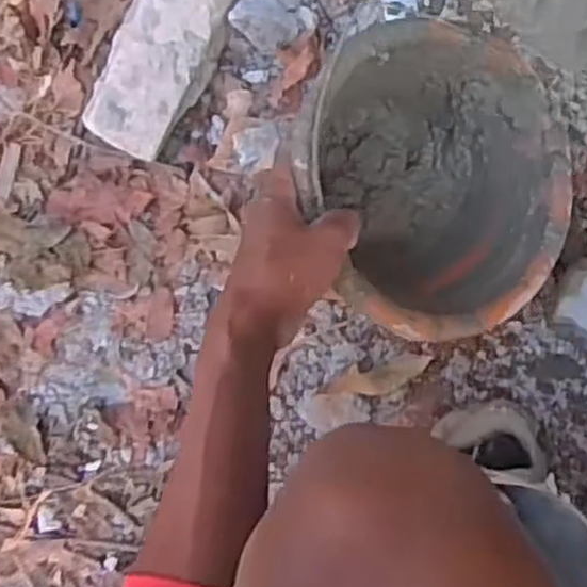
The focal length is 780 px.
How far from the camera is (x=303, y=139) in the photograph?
1.912 feet

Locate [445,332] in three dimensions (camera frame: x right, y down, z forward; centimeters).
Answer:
(12.5, 3.1, 63.4)

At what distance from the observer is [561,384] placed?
74.2cm

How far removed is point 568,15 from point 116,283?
22.31 inches

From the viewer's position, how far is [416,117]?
76.4 cm

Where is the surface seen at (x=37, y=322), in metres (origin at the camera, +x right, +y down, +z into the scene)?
(-0.252, 0.024, 0.863)

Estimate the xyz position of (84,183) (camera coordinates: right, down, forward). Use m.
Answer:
(-0.219, -0.122, 0.883)

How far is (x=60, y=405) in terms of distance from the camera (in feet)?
2.837

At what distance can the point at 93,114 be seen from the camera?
85.6 centimetres

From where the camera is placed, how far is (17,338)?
2.833 feet

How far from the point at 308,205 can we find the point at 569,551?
29.9 centimetres

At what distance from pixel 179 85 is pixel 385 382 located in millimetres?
371

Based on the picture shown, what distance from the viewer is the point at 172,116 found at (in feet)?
2.737

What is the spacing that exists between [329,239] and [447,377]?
27.6 cm

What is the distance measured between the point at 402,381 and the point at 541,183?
23.3cm

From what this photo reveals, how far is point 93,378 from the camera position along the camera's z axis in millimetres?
863

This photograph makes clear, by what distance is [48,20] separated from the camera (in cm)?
89.6
